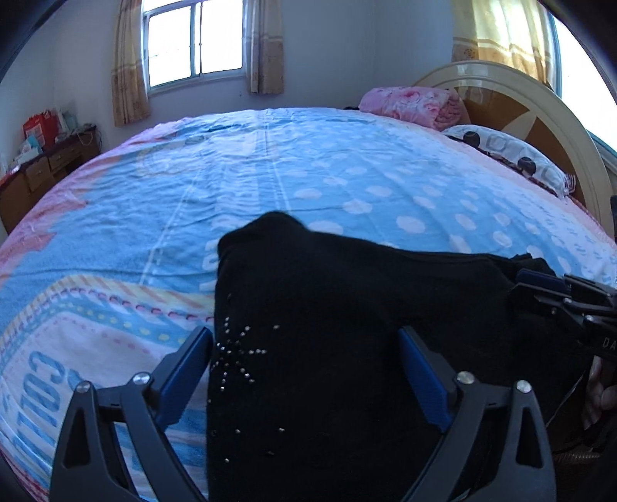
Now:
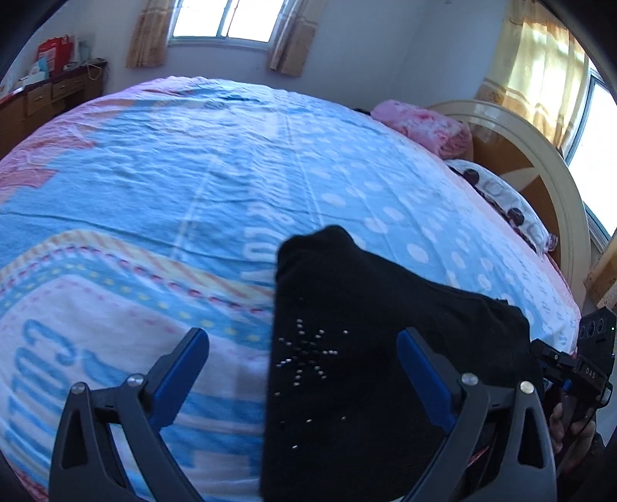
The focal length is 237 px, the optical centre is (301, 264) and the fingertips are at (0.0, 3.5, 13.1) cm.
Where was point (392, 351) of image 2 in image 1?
[342, 341]
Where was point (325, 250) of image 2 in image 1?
[255, 240]
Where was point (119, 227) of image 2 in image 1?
[100, 267]
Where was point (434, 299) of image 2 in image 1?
[415, 272]
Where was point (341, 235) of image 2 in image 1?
[280, 221]
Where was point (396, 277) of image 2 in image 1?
[353, 255]
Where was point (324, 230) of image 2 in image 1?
[257, 220]
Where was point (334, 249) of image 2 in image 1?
[266, 238]
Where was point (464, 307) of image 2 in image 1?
[464, 274]
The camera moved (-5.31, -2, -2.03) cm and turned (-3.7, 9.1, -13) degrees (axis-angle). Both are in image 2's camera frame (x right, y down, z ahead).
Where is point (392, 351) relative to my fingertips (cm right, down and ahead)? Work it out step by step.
Same point in image 1: (342, 341)
Lens distortion: too large to triangulate
Estimated depth ≈ 11.1 cm
Right of the camera ≈ 4.8 cm
Down from the camera ≈ 4.5 cm
Offset = (right, down, depth) − fingertips = (4.8, 4.5, 11.1) − (0.0, 3.5, 13.1) = (4.8, 1.0, -2.0) cm
Between the fingers? maybe
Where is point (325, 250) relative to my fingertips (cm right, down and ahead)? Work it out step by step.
Same point in image 1: (255, 240)
Lens distortion: small
With the camera's turn undone = (255, 240) rotated by (3.7, -9.1, 13) degrees = (223, 208)
Shift in x = 223 − 325 = -102 px
Pixels from centre = 223 − 301 = -78 px
Depth = (focal length × move right − pixels from centre × move ahead) / shift = (237 × (-5.31) − (-78) × (-2.03)) / (-102) = (-1258.47 − 158.34) / (-102) = -1416.81 / (-102) = 13.9 cm
Right of the camera = (x − centre x) × depth / focal length = (325 − 301) × 13.9 / 237 = 1.4 cm
Down from the camera = (y − centre y) × depth / focal length = (250 − 264) × 13.9 / 237 = -0.8 cm
Offset = (right, down, depth) − fingertips = (1.4, -0.8, 13.9) − (0.0, 3.5, 13.1) = (1.4, -4.3, 0.8) cm
Between the fingers? no
